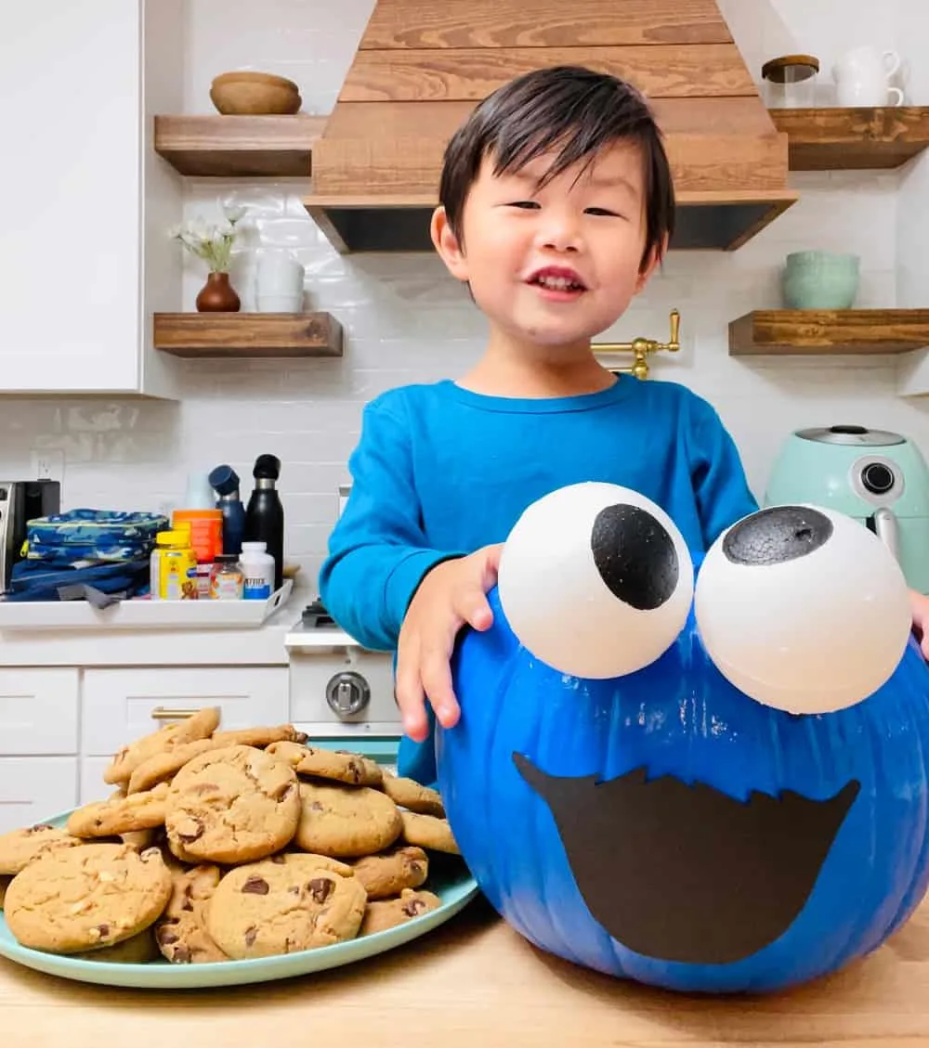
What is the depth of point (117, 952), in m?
0.476
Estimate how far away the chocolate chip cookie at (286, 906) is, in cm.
47.6
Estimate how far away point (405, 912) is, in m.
0.505
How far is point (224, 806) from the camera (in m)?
0.508
